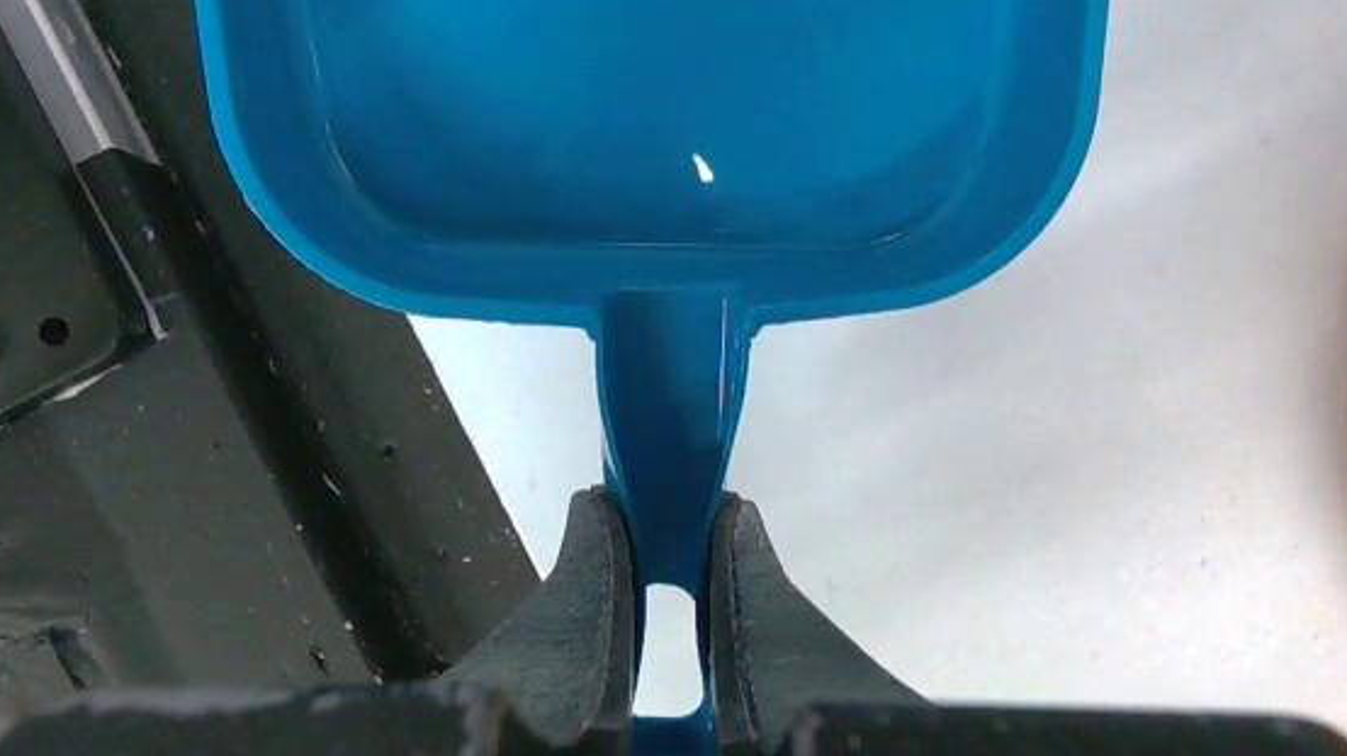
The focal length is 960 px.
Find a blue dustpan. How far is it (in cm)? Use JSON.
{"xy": [662, 88], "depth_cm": 13.5}
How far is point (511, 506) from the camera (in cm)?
21.1
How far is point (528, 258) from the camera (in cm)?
13.5
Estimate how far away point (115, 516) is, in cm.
20.8
